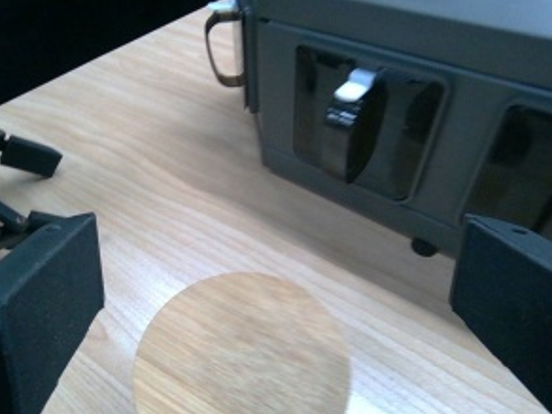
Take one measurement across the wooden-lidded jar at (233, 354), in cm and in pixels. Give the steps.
Real size ≈ 5.9 cm
Endpoints: (137, 354), (348, 354)
Size in the image = 348 − 137 = 211 px
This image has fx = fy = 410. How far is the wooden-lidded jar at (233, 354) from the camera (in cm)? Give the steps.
Depth = focal length × real size / size in the image = 410 × 5.9 / 211 = 11.5 cm
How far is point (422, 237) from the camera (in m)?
0.22
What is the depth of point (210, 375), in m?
0.11
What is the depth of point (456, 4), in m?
0.20
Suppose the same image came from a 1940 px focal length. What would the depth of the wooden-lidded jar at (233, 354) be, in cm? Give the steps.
Depth = focal length × real size / size in the image = 1940 × 5.9 / 211 = 54.2 cm
